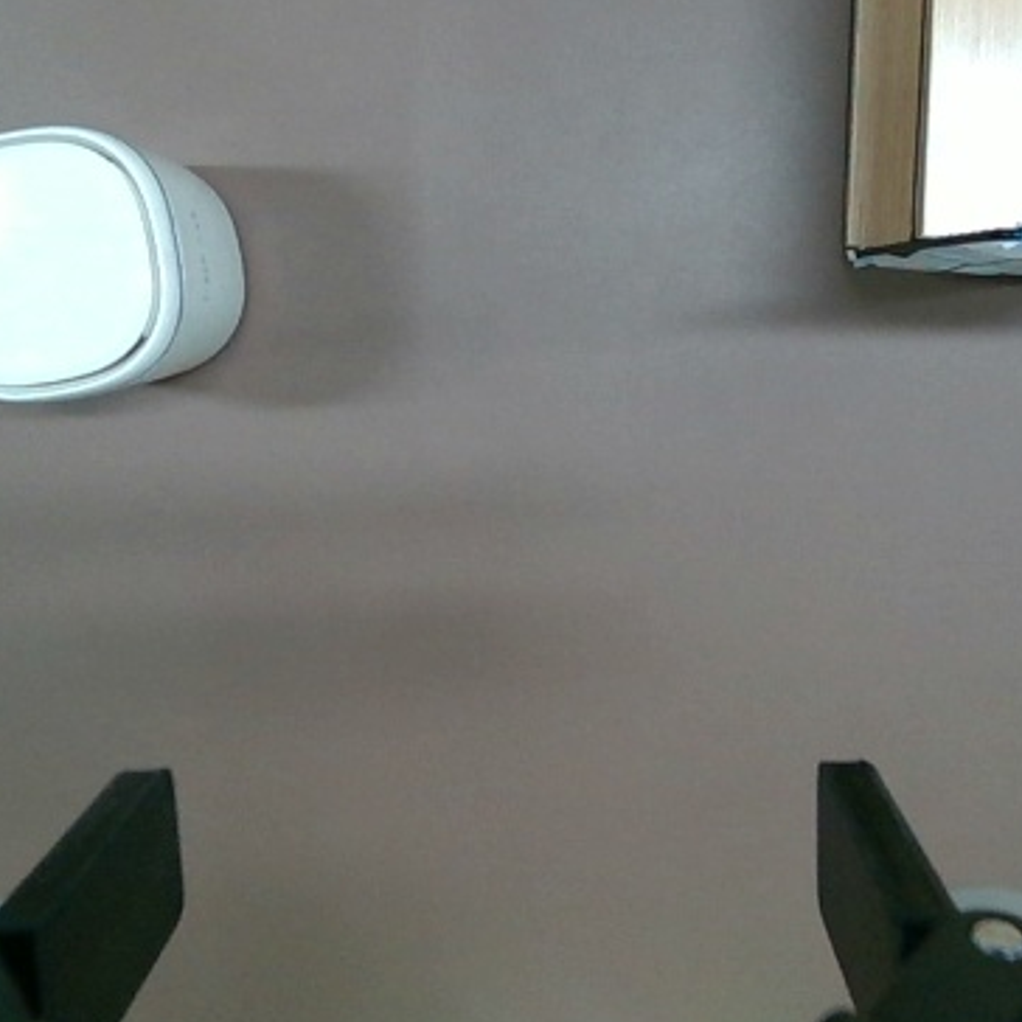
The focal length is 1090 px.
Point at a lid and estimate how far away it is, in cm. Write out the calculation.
Position in the image: (23, 228)
Endpoints: (10, 140), (51, 384)
Size in pixels = √((51 - 10)² + (384 - 140)²) = 247 px
True size ≈ 11.9 cm
Depth = focal length × true size / size in pixels = 1090 × 11.9 / 247 = 52.5 cm
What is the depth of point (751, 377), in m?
0.65
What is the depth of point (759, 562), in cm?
66.1
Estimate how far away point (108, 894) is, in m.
0.12
